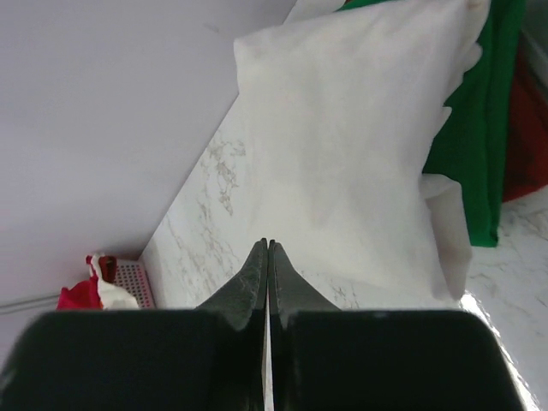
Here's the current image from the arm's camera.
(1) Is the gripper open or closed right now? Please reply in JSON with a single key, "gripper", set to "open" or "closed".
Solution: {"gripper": "closed"}
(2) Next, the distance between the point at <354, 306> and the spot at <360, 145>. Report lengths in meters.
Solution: 0.19 meters.
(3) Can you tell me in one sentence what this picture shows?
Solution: A dark gripper with its pointed fingers together is over a pale speckled surface where a white cloth lies by green and red fabric, with a red and white item next to a perforated pinkish container off to the left by a plain light wall.
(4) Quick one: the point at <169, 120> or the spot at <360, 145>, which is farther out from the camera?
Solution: The point at <169, 120>.
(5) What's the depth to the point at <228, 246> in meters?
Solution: 0.54 meters.
